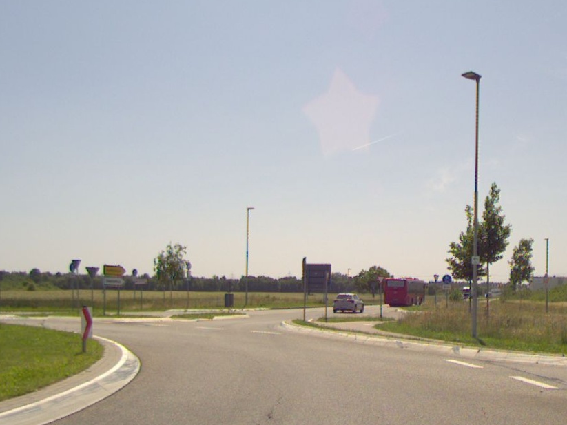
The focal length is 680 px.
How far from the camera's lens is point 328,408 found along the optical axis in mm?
7665

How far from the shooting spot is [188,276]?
54.9 metres

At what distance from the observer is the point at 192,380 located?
393 inches

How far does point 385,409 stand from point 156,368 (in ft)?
14.8

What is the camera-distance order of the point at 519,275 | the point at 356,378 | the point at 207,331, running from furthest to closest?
the point at 519,275, the point at 207,331, the point at 356,378

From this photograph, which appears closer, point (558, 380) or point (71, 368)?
point (71, 368)

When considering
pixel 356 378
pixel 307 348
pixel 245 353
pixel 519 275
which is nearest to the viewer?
pixel 356 378

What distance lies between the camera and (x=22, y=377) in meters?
8.45

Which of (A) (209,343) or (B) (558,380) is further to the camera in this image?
(A) (209,343)

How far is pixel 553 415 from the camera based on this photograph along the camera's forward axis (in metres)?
7.35

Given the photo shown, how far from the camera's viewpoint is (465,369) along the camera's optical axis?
11.6m

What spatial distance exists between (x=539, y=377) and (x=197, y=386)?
563cm

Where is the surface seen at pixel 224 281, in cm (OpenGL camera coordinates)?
(-336, -385, -4002)

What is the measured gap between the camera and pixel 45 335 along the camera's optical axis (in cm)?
1364

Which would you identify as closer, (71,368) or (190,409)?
(190,409)

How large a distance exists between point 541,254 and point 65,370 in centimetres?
3936

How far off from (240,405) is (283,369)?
10.9ft

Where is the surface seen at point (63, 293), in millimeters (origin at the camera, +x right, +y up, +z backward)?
(-19345, -7115, -63487)

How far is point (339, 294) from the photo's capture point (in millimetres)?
49675

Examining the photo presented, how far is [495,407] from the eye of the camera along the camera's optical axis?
7909 mm

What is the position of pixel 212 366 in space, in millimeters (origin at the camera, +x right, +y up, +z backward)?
(-1172, -2469, -11405)

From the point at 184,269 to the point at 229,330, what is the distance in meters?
34.6

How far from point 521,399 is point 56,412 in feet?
18.5
